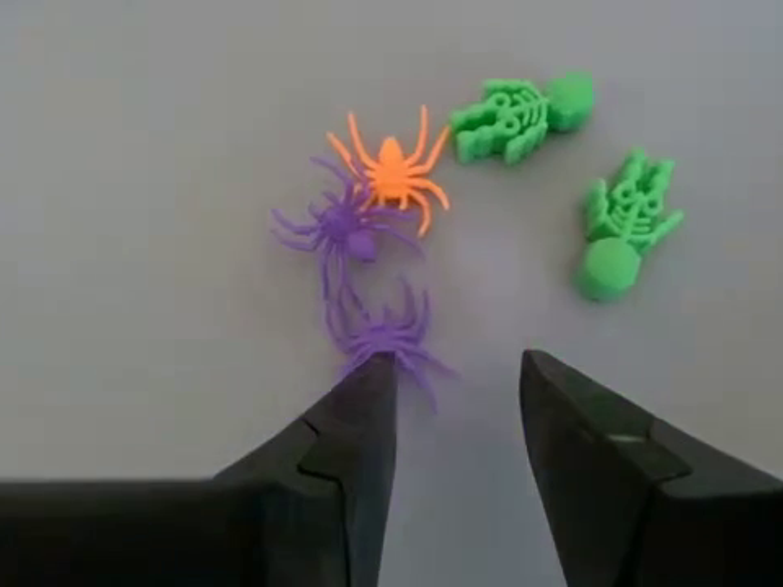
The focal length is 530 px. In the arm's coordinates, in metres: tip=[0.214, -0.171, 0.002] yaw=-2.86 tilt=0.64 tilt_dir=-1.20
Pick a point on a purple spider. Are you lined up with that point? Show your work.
Purple spider: at (379, 330)
Spot straight below the gripper: (460, 384)
Gap right in the picture ≈ -0.017 m
Gap up in the picture ≈ 0.012 m
Picture right, in the arm's axes = (cos(yaw), sin(yaw)) = (cos(-2.86), sin(-2.86)) = (-0.961, -0.278)
Picture up, in the arm's axes = (-sin(yaw), cos(yaw)) = (0.278, -0.961)
Move = gap right × picture right + gap up × picture up = -0.017 × (-0.961, -0.278) + 0.012 × (0.278, -0.961) = (0.020, -0.007) m
New position = tip + move = (0.214, -0.171) + (0.020, -0.007) = (0.234, -0.178) m
Distance to move = √(0.020² + (-0.007)²) = 0.021 m
Lined up (within 0.02 m)? 0.021 ≥ 0.02, so no
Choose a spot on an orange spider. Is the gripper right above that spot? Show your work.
Orange spider: at (389, 168)
Spot straight below the gripper: (460, 384)
Gap right in the picture ≈ -0.016 m
Gap up in the picture ≈ 0.050 m
Picture right, in the arm's axes = (cos(yaw), sin(yaw)) = (cos(-2.86), sin(-2.86)) = (-0.961, -0.278)
Picture up, in the arm's axes = (-sin(yaw), cos(yaw)) = (0.278, -0.961)
Move = gap right × picture right + gap up × picture up = -0.016 × (-0.961, -0.278) + 0.050 × (0.278, -0.961) = (0.029, -0.044) m
New position = tip + move = (0.214, -0.171) + (0.029, -0.044) = (0.243, -0.215) m
Distance to move = √(0.029² + (-0.044)²) = 0.053 m
Lined up (within 0.02 m)? 0.053 ≥ 0.02, so no
